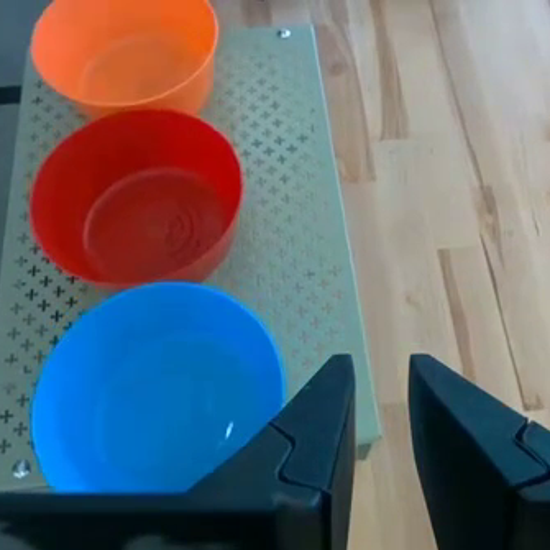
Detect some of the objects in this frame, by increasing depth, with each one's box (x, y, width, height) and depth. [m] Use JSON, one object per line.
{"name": "blue bowl", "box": [31, 282, 255, 211], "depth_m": 0.289}
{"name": "red bowl", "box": [30, 110, 213, 179], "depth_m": 0.346}
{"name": "orange bowl", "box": [31, 0, 187, 117], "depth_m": 0.381}

